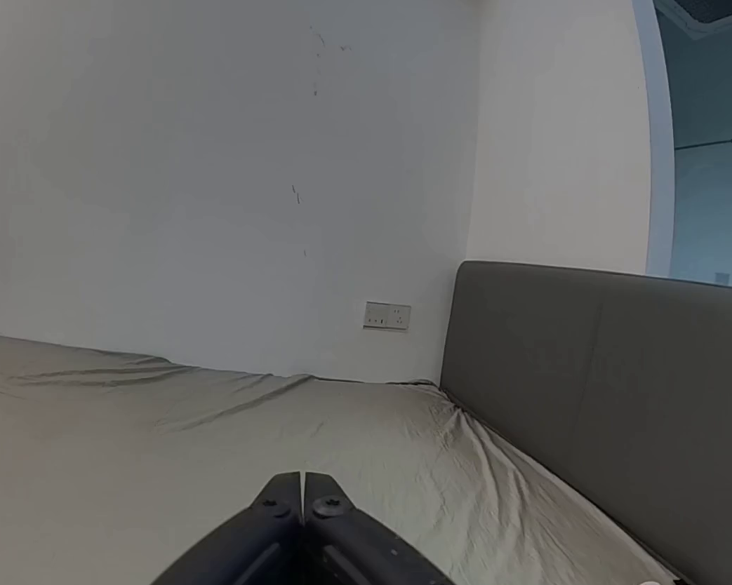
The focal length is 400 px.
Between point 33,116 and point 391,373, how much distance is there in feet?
5.656

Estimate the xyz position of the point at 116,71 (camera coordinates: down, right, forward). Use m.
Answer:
(-0.830, -0.881, 1.119)

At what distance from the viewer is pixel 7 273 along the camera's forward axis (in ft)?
3.515

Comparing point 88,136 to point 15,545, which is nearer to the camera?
point 15,545

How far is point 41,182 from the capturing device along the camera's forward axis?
108.1cm

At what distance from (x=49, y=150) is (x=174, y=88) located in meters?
0.526

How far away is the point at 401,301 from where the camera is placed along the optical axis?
1.502m

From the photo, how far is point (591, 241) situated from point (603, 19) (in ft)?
2.097

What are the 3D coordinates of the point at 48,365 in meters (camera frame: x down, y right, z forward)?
(0.228, -0.987, 0.961)

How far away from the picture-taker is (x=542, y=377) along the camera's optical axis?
96.6cm

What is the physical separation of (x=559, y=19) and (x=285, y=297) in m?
1.343

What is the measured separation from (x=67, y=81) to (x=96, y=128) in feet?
0.861

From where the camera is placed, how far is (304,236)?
137.8 cm

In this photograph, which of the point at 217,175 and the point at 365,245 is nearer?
the point at 217,175

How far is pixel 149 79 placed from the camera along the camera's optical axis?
116.1cm

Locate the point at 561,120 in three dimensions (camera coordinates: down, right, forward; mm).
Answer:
(-509, 597, 1043)

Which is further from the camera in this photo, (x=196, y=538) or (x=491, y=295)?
(x=491, y=295)

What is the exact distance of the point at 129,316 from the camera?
1.232 m

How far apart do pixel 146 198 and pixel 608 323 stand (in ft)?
4.630

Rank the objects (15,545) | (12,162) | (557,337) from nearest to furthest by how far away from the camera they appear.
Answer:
(15,545) → (557,337) → (12,162)

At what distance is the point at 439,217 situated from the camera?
1.509m

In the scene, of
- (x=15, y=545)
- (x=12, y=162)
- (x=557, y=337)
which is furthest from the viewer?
(x=12, y=162)

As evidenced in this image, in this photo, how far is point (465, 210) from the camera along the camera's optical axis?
1.535 m
